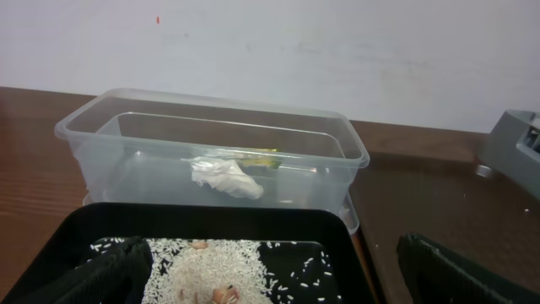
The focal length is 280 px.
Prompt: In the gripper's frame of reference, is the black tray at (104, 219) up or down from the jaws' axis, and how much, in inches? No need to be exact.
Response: 4 inches down

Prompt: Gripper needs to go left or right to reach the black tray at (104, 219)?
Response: Left

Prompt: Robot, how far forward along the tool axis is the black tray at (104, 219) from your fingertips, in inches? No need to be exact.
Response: About 6 inches

